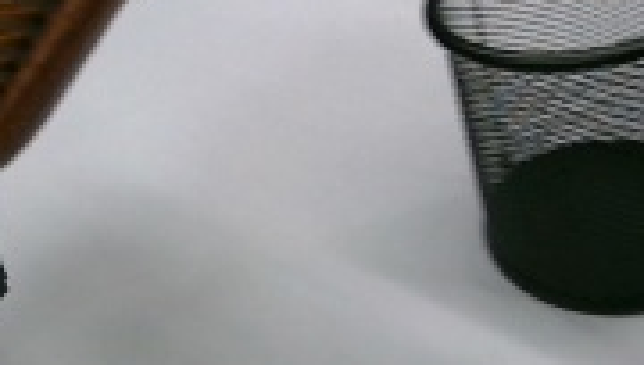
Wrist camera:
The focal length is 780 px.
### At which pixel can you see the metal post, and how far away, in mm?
Metal post not visible

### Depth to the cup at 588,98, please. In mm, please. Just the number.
205

